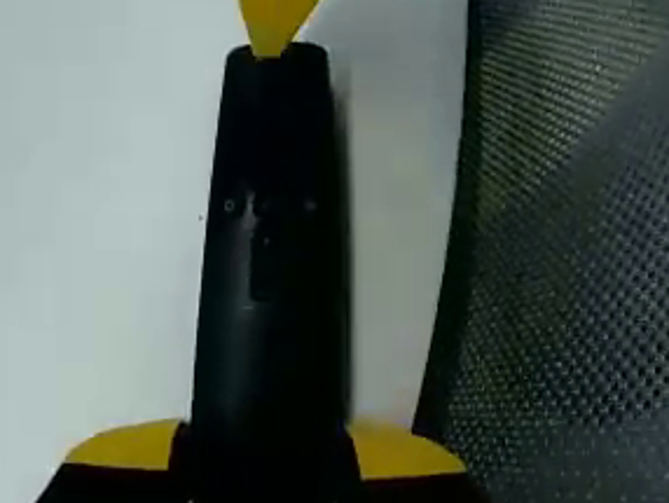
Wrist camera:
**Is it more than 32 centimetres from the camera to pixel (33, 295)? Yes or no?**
no

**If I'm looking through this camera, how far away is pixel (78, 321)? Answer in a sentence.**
Its depth is about 13.5 centimetres.

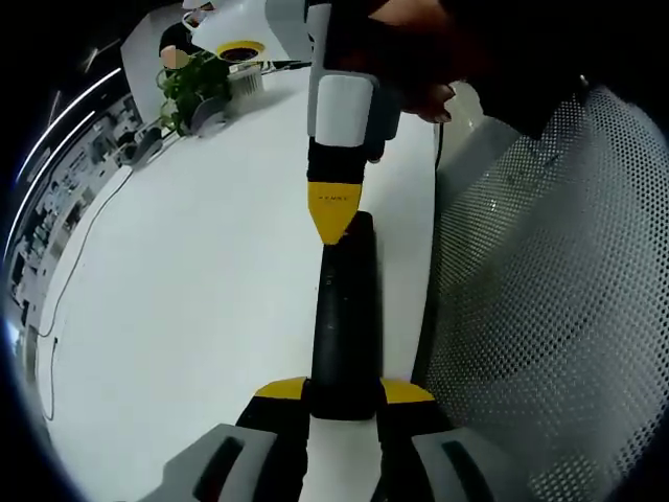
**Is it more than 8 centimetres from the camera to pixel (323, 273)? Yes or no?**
yes

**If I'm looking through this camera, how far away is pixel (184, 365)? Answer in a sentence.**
Its depth is about 12.7 centimetres.

